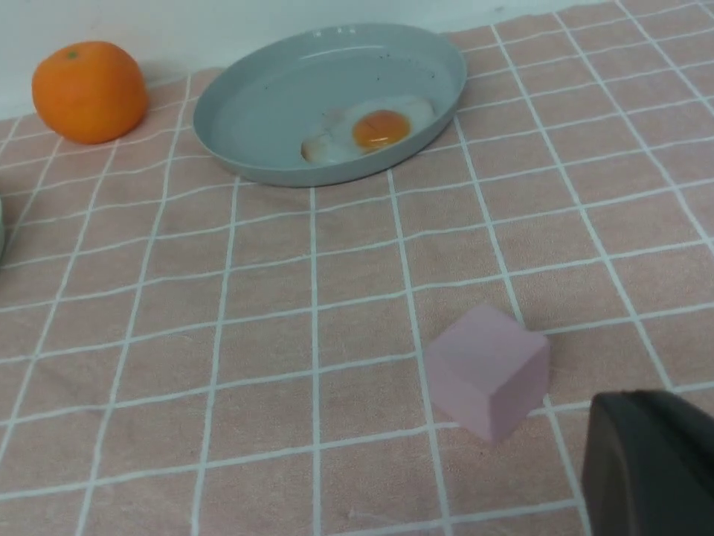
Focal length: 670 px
**Need to know the nearer one: pixel (304,30) or pixel (680,385).**
pixel (680,385)

**Report the depth value at the pink block seen at (486,372). [centimetres] No need to be exact. Digits only.**
24

**Need the closer of pixel (468,91) and pixel (495,236) to the camera.**
pixel (495,236)

**How far back from the lens is pixel (360,282)? [centimetres] No need to be exact. Digits only.**
34

**How far into the scene is pixel (355,374), counting from the camera? [centimetres] No need to be exact. Digits only.**
30

**please estimate depth for pixel (47,421)
[centimetres] No need to be exact. Digits only.**
31

